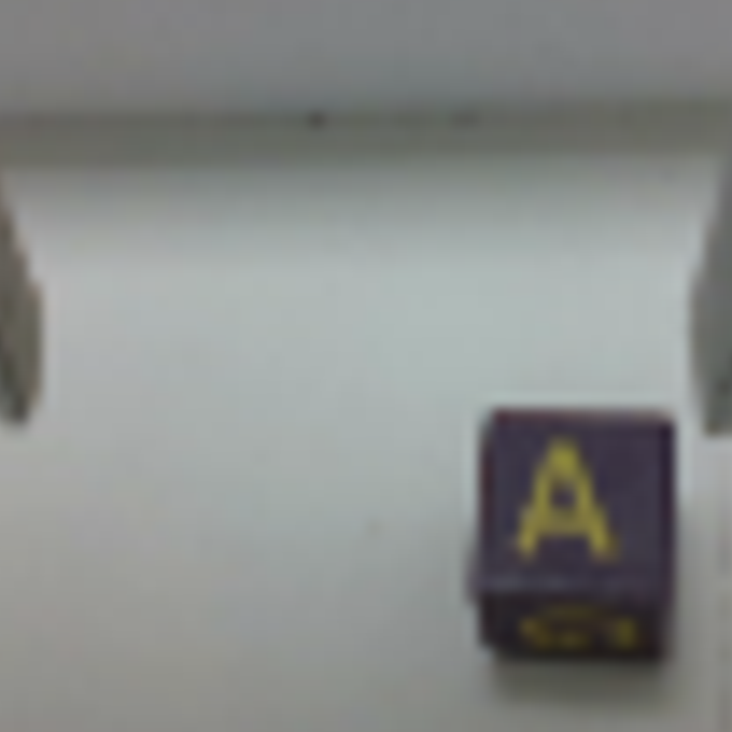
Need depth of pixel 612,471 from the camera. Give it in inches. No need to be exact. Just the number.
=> 10
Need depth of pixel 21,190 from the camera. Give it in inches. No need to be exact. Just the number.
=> 14
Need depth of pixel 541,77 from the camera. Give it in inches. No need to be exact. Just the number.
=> 13
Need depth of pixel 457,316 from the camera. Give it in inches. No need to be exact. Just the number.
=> 13
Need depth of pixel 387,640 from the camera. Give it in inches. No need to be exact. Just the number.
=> 11
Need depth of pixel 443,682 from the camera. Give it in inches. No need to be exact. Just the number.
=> 11
